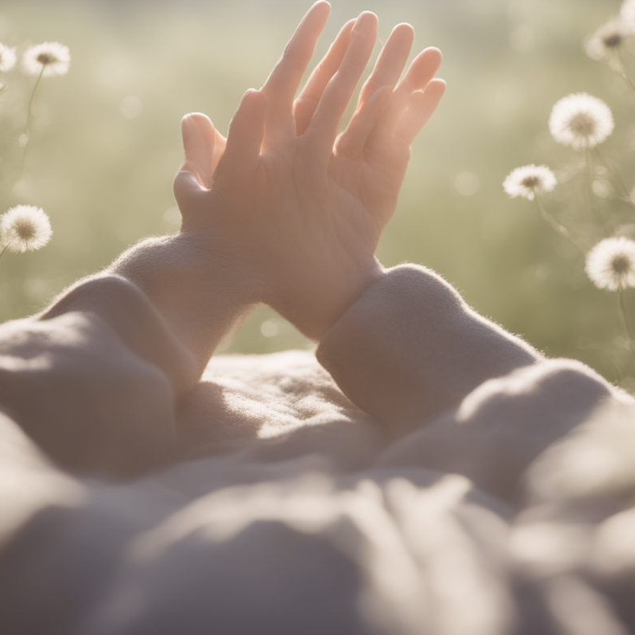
What width must the gripper clear to close on the white dandelion puff at 581,121? A rough figure will do. Tell me briefly.
Answer:
Roughly 4 cm.
